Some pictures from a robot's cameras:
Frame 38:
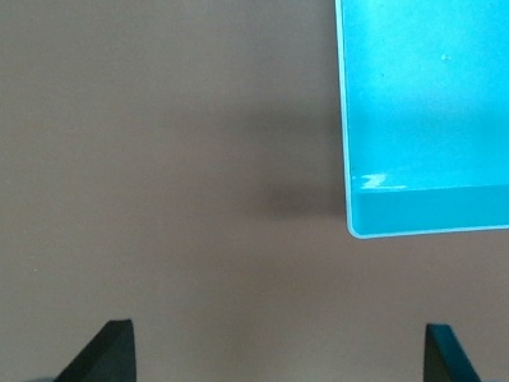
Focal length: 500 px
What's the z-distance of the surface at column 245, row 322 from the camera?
From where the picture was taken, the surface at column 245, row 322 is about 64.1cm away.
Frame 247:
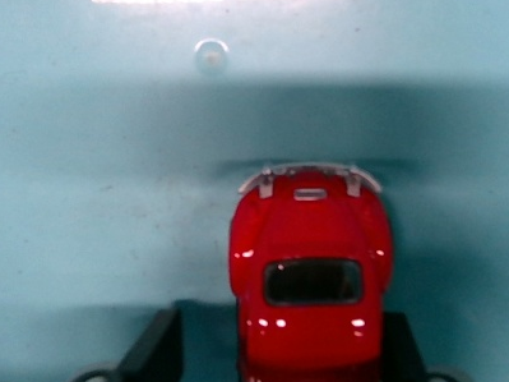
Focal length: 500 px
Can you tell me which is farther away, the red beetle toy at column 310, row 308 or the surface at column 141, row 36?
Between the red beetle toy at column 310, row 308 and the surface at column 141, row 36, the more distant from the lens is the surface at column 141, row 36.
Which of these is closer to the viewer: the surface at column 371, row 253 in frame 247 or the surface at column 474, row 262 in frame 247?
Comparing the surface at column 371, row 253 in frame 247 and the surface at column 474, row 262 in frame 247, the smaller distance from the camera belongs to the surface at column 371, row 253 in frame 247.
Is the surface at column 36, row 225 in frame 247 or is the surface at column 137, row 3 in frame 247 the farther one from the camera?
Of the surface at column 36, row 225 in frame 247 and the surface at column 137, row 3 in frame 247, the camera is farther from the surface at column 36, row 225 in frame 247.
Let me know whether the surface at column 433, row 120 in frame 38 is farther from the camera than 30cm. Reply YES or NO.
YES
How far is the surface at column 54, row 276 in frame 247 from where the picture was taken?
The depth at the surface at column 54, row 276 in frame 247 is 16.8cm.
